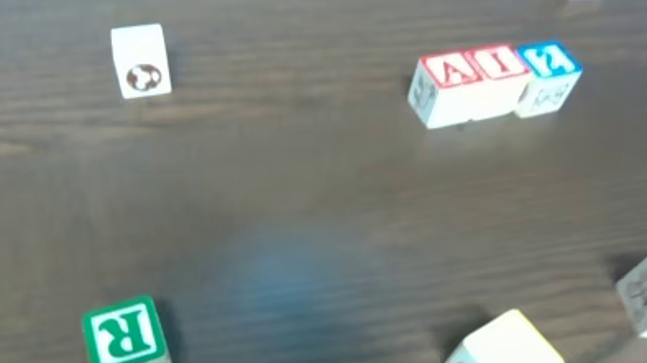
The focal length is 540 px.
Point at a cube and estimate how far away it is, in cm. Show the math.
Position in the image: (130, 360)
Edge pixels: (88, 360), (164, 337)
Apparent span = √((164 - 88)² + (360 - 337)²) = 79 px
True span ≈ 3.1 cm
Distance = focal length · true span / apparent span = 540 · 3.1 / 79 = 21.2 cm
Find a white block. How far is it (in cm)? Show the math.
Position in the image: (137, 43)
Edge pixels: (136, 27), (145, 95)
Apparent span = √((145 - 136)² + (95 - 27)²) = 69 px
True span ≈ 4.0 cm
Distance = focal length · true span / apparent span = 540 · 4.0 / 69 = 31.3 cm
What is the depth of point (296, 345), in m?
0.248
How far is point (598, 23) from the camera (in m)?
0.386
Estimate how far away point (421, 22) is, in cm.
38.3
